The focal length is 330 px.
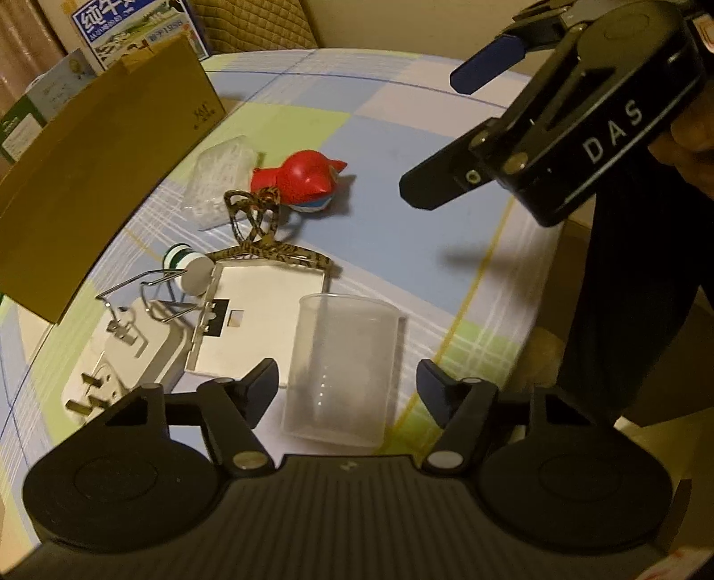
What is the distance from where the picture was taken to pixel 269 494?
0.050 metres

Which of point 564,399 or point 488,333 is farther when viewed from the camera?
point 488,333

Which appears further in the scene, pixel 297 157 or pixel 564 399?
pixel 297 157

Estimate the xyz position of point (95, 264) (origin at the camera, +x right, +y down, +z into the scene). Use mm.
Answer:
(-282, -22, 292)

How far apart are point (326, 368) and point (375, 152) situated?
193 mm

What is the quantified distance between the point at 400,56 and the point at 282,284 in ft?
1.133

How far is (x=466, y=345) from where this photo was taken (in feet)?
0.575

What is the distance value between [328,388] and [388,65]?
0.381 meters

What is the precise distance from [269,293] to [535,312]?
170 millimetres

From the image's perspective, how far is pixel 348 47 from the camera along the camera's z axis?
2.865 ft

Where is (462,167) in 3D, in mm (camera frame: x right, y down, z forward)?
(38, -39, 102)

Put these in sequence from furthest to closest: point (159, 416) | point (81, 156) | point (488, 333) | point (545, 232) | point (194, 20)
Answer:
point (194, 20) > point (81, 156) > point (545, 232) > point (488, 333) > point (159, 416)

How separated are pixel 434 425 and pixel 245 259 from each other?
16.8 cm

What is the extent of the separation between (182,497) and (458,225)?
8.38 inches

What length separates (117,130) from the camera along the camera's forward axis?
0.251 m

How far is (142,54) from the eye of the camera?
30.9 cm

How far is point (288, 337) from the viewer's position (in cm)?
20.0

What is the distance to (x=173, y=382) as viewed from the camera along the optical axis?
0.198 metres

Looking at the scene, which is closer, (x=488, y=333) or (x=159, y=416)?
(x=159, y=416)

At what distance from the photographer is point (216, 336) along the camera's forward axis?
0.691 feet

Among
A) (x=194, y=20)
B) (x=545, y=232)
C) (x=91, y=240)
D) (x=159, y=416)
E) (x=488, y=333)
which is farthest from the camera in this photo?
(x=194, y=20)

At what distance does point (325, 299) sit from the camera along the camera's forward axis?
0.546ft

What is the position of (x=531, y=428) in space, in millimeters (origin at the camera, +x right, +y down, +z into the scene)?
(44, 34, 65)
